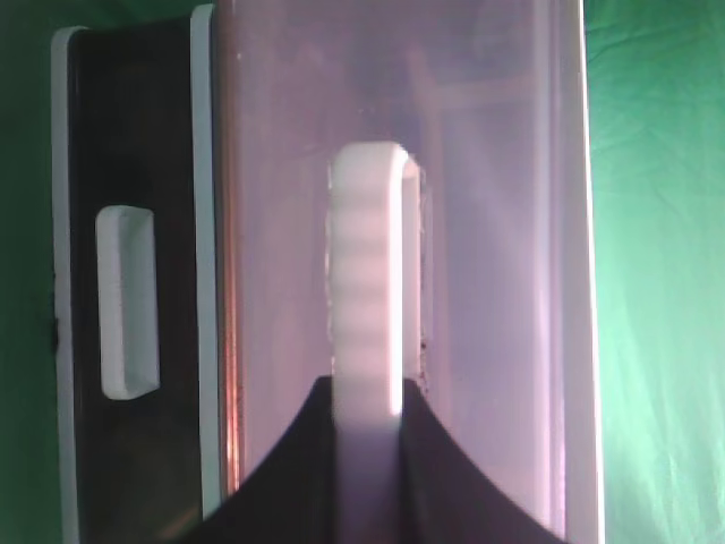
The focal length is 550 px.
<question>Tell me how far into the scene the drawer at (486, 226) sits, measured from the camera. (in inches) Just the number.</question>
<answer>10.4</answer>
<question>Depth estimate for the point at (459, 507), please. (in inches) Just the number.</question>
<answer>2.8</answer>
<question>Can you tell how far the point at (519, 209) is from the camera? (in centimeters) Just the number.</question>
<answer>26.0</answer>
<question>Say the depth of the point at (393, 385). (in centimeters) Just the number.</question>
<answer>9.4</answer>
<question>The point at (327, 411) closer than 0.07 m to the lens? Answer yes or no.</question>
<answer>no</answer>
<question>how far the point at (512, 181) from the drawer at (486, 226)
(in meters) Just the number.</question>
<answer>0.024</answer>
